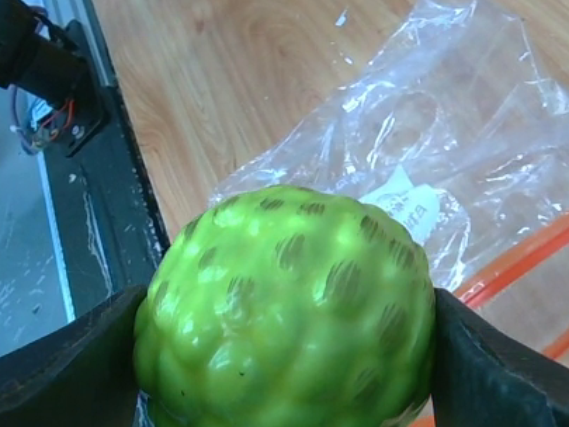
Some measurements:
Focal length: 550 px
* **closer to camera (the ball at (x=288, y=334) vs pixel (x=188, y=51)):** the ball at (x=288, y=334)
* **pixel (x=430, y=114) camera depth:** 35.2cm
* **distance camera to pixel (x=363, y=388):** 10.4cm
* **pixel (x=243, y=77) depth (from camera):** 48.7cm
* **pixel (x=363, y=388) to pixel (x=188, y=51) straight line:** 49.7cm
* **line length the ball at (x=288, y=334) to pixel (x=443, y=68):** 27.9cm
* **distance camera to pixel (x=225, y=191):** 43.8cm
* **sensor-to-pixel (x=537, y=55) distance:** 30.1cm
